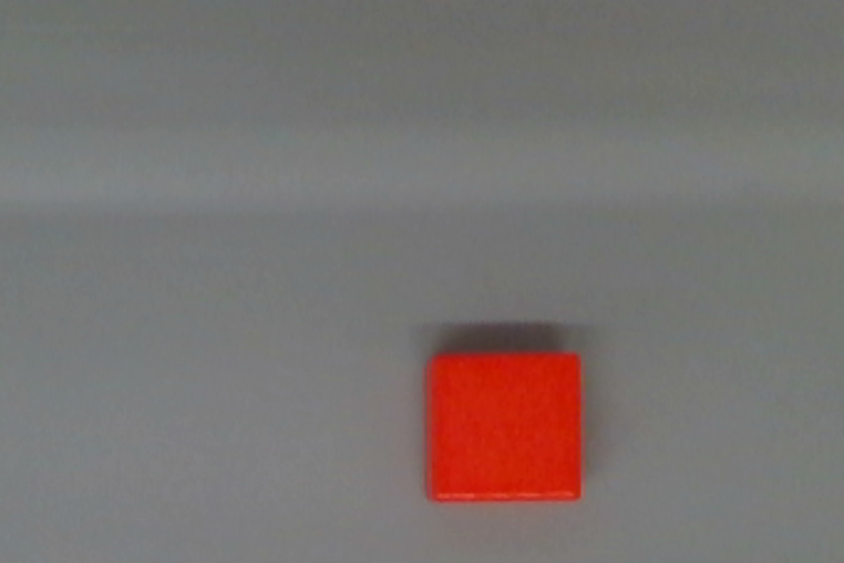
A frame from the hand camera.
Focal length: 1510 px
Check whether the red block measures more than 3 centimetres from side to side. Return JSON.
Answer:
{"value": true}
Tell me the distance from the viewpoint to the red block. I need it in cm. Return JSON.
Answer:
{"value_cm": 45.3}
